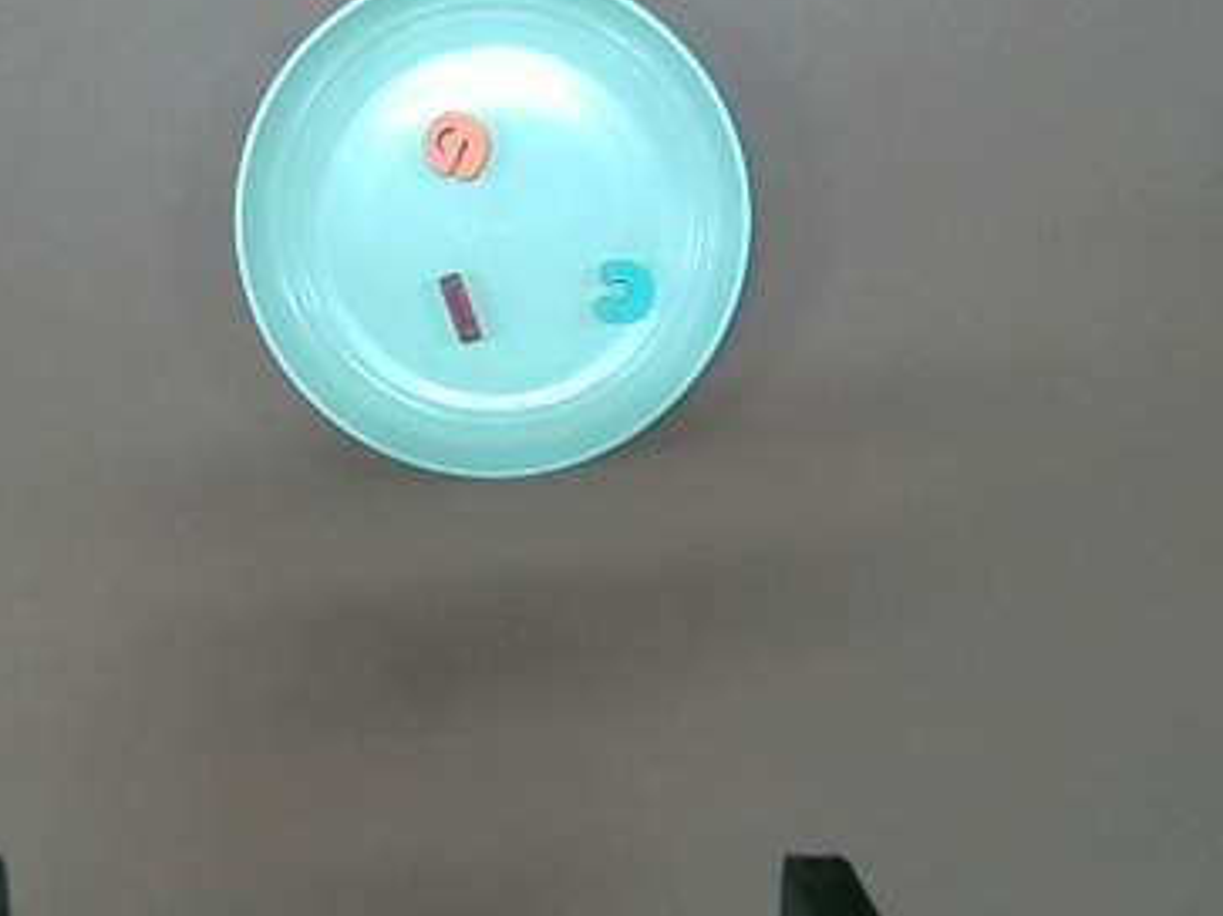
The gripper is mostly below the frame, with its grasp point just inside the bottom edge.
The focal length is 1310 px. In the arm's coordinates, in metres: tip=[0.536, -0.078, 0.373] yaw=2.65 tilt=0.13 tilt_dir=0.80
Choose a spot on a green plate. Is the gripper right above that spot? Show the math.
Green plate: pixel (496, 324)
Spot straight below the gripper: (488, 351)
Error right in the image ~ 0.003 m
Error up in the image ~ 0.011 m
Image right, in the arm's axes = (cos(yaw), sin(yaw)) = (cos(2.65), sin(2.65)) = (-0.882, 0.472)
Image up, in the arm's axes = (-sin(yaw), cos(yaw)) = (-0.472, -0.882)
Move = error right * image right + error up * image up = 0.003 * (-0.882, 0.472) + 0.011 * (-0.472, -0.882) = (-0.008, -0.008) m
Goal = tip + move = (0.536, -0.078) + (-0.008, -0.008) = (0.528, -0.086) m
Distance to move = sqrt((-0.008)**2 + (-0.008)**2) = 0.011 m
Lined up (within 0.02 m)? 0.011 < 0.02, so yes
